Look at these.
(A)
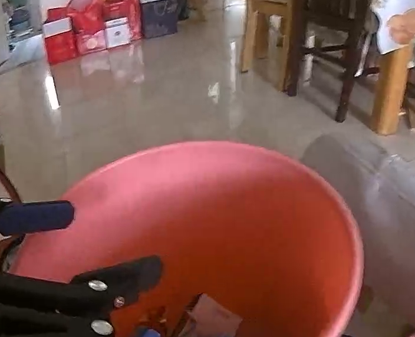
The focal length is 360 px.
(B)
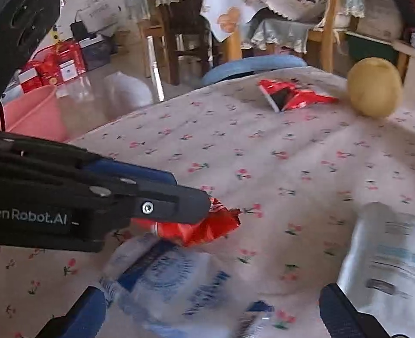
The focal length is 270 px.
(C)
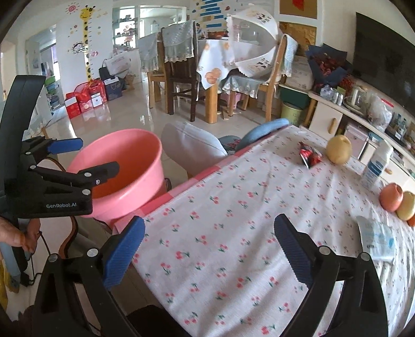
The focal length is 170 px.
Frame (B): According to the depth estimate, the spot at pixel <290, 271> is 5.8 in from the camera.
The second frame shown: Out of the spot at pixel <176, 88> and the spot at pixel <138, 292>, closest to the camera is the spot at pixel <138, 292>.
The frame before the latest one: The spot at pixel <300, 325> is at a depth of 4.6 in.
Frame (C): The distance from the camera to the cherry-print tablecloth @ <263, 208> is 10.0 in.
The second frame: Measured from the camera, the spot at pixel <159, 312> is 4.4 in away.
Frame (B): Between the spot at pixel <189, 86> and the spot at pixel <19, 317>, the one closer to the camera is the spot at pixel <19, 317>.
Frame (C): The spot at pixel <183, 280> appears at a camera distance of 6.6 in.
